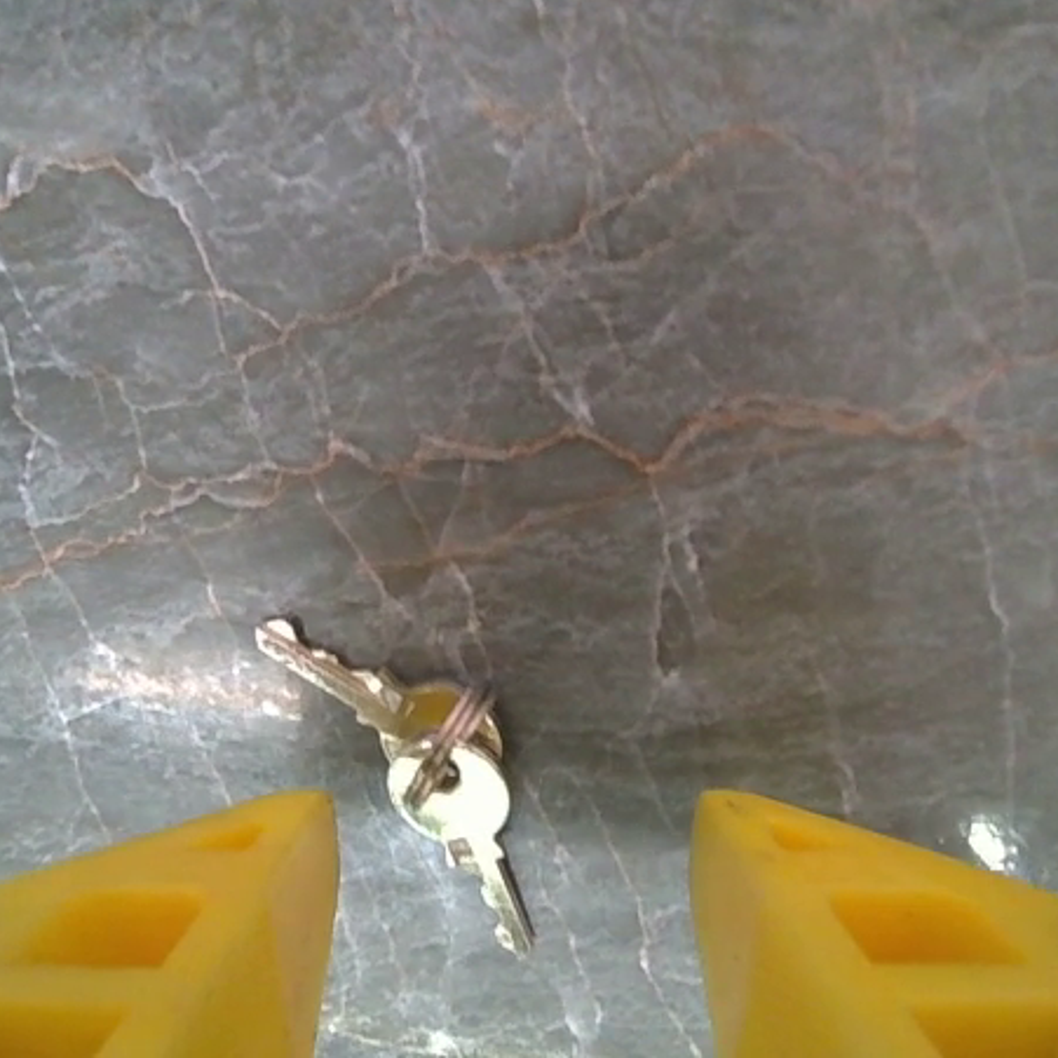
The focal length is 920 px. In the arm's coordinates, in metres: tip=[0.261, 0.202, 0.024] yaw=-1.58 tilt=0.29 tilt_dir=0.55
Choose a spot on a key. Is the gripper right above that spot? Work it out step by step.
Key: pixel (378, 704)
Spot straight below the gripper: (529, 779)
Error right in the picture ≈ -0.017 m
Error up in the picture ≈ 0.009 m
Picture right, in the arm's axes = (cos(yaw), sin(yaw)) = (cos(-1.58), sin(-1.58)) = (-0.009, -1.000)
Picture up, in the arm's axes = (-sin(yaw), cos(yaw)) = (1.000, -0.009)
Move = error right × picture right + error up × picture up = -0.017 × (-0.009, -1.000) + 0.009 × (1.000, -0.009) = (0.009, 0.017) m
Goal = tip + move = (0.261, 0.202) + (0.009, 0.017) = (0.270, 0.219) m
Length of the move = √(0.009² + 0.017²) = 0.019 m
Lined up (within 0.02 m)? 0.019 < 0.02, so yes
